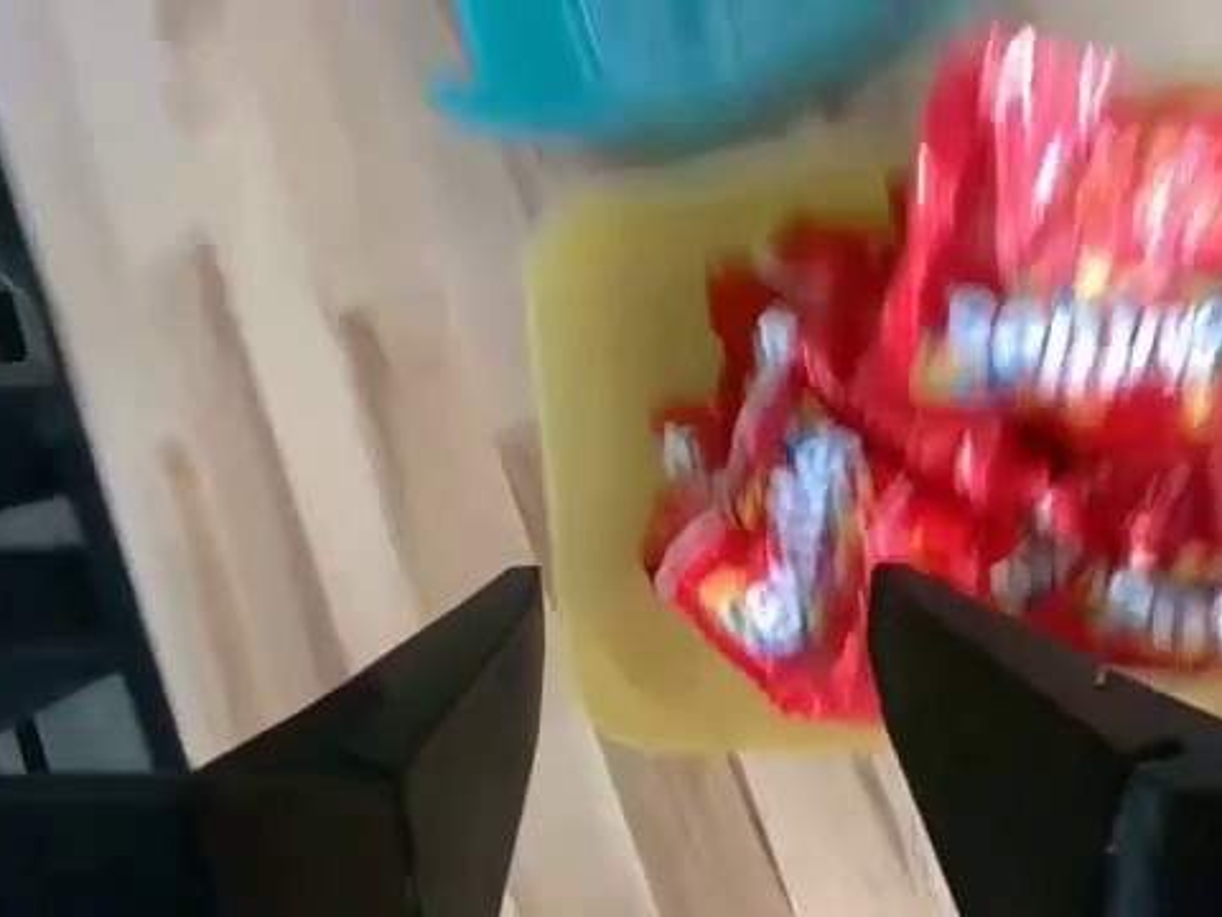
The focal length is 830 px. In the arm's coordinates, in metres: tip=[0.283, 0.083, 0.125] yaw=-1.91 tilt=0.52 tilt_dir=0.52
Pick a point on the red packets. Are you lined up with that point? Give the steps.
Red packets: at (1083, 434)
Going straight down, the gripper lands at: (828, 535)
Error right in the image ≈ 0.050 m
Error up in the image ≈ 0.022 m
Image right, in the arm's axes = (cos(yaw), sin(yaw)) = (cos(-1.91), sin(-1.91)) = (-0.333, -0.943)
Image up, in the arm's axes = (-sin(yaw), cos(yaw)) = (0.943, -0.333)
Move = error right · image right + error up · image up = 0.050 · (-0.333, -0.943) + 0.022 · (0.943, -0.333) = (0.004, -0.054) m
Goal = tip + move = (0.283, 0.083) + (0.004, -0.054) = (0.287, 0.029) m
Distance to move = √(0.004² + (-0.054)²) = 0.054 m
Lined up (within 0.02 m)? 0.054 ≥ 0.02, so no
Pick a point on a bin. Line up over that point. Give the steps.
Bin: at (574, 332)
Going straight down, the gripper lands at: (828, 535)
Error right in the image ≈ -0.082 m
Error up in the image ≈ 0.053 m
Image right, in the arm's axes = (cos(yaw), sin(yaw)) = (cos(-1.91), sin(-1.91)) = (-0.333, -0.943)
Image up, in the arm's axes = (-sin(yaw), cos(yaw)) = (0.943, -0.333)
Move = error right · image right + error up · image up = -0.082 · (-0.333, -0.943) + 0.053 · (0.943, -0.333) = (0.077, 0.060) m
Goal = tip + move = (0.283, 0.083) + (0.077, 0.060) = (0.360, 0.143) m
Distance to move = √(0.077² + 0.060²) = 0.098 m
Lined up to begin with (within 0.02 m)? 0.098 ≥ 0.02, so no
